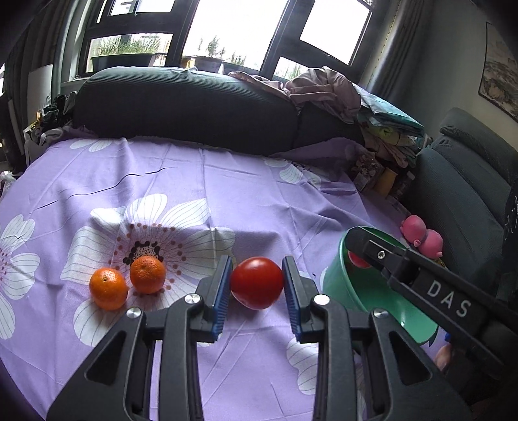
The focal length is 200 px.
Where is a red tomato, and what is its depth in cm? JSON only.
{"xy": [257, 282], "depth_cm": 10.3}
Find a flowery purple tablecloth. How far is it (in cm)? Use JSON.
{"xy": [226, 181], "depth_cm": 40.0}
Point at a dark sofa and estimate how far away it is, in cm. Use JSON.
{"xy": [181, 103], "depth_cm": 45.9}
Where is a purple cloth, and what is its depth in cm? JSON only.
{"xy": [259, 201], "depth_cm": 37.9}
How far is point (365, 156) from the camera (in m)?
0.575
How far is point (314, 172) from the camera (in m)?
0.569
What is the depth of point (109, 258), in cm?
18.7
